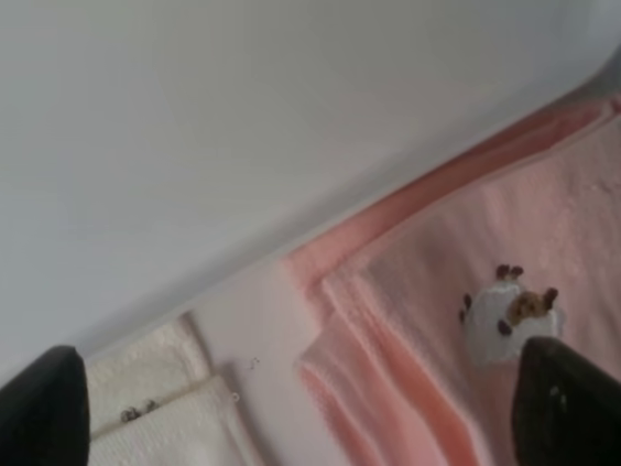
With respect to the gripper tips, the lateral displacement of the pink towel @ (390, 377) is 0.04 meters to the right.
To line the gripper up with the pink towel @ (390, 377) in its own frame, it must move 0.07 meters down.
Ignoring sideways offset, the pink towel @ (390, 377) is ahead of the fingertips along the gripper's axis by 0.08 meters.
